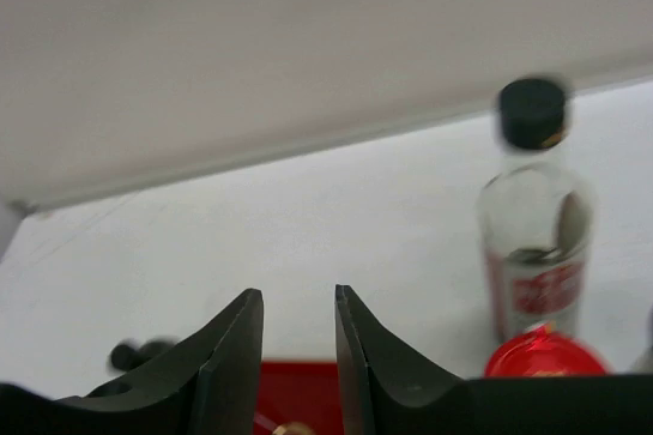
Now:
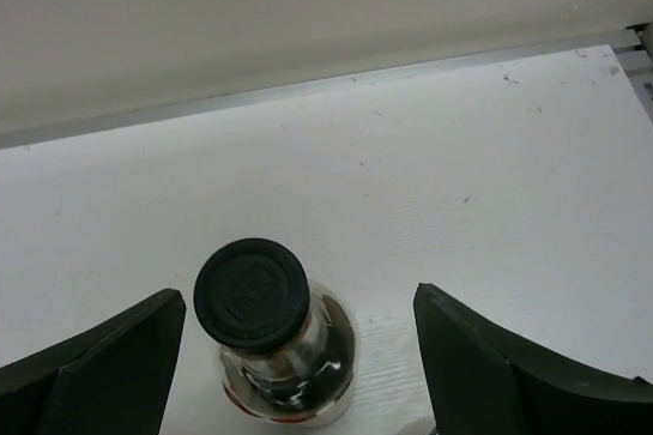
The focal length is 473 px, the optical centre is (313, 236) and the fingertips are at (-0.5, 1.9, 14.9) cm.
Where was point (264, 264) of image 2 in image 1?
[545, 84]
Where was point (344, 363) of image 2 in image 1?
[581, 224]
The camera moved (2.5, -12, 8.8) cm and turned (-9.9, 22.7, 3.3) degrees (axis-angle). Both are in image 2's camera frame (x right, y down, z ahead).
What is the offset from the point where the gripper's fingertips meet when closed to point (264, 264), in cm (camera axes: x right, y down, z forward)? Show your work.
Match in image 1: (545, 84)
Lens distortion: small
Corrected for the turn = (545, 84) rotated by (9.9, -22.7, -3.3) degrees = (339, 0)
Disparity in y = 0 − 264 = -264 px
Pixels from centre = 0 − 236 = -236 px
Depth = (focal length × move down − pixels from centre × move ahead) / disparity = (473 × (-12) − (-236) × 8.8) / (-264) = (-5676 − (-2076.8)) / (-264) = -3599.2 / (-264) = 13.6 cm
Right of the camera = (x − centre x) × depth / focal length = (264 − 313) × 13.6 / 473 = -1.4 cm
Down from the camera = (y − centre y) × depth / focal length = (264 − 236) × 13.6 / 473 = 0.8 cm
Offset = (right, down, depth) − fingertips = (-1.4, 0.8, 13.6) − (-0.5, 1.9, 14.9) = (-0.9, -1.1, -1.3) cm
Would closing now pinch that exact spot? maybe
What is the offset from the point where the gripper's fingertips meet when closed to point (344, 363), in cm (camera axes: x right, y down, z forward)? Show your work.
Match in image 1: (581, 224)
Lens distortion: small
Corrected for the turn = (581, 224) rotated by (9.9, -22.7, -3.3) degrees = (369, 138)
Disparity in y = 138 − 363 = -225 px
Pixels from centre = 138 − 236 = -98 px
Depth = (focal length × move down − pixels from centre × move ahead) / disparity = (473 × (-12) − (-98) × 8.8) / (-225) = (-5676 − (-862.4)) / (-225) = -4813.6 / (-225) = 21.4 cm
Right of the camera = (x − centre x) × depth / focal length = (344 − 313) × 21.4 / 473 = 1.4 cm
Down from the camera = (y − centre y) × depth / focal length = (363 − 236) × 21.4 / 473 = 5.7 cm
Offset = (right, down, depth) − fingertips = (1.4, 5.7, 21.4) − (-0.5, 1.9, 14.9) = (1.9, 3.8, 6.5) cm
Would closing now pinch that exact spot? no
